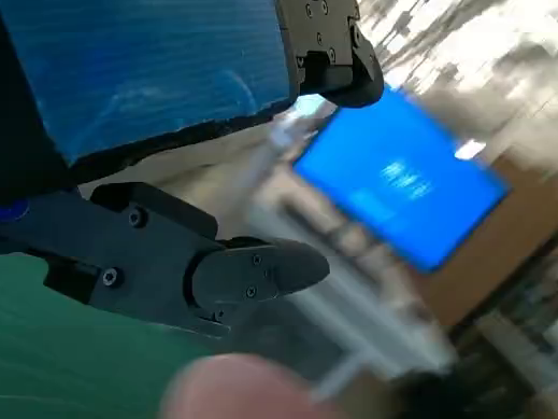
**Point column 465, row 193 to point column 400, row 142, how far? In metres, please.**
The 3D distance between point column 465, row 193 and point column 400, row 142 comes to 0.25 m.

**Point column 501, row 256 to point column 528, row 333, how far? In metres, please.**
The 3D distance between point column 501, row 256 and point column 528, row 333 comes to 0.62 m.

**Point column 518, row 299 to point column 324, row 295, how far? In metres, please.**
The 3D distance between point column 518, row 299 and point column 324, row 295 comes to 2.65 m.

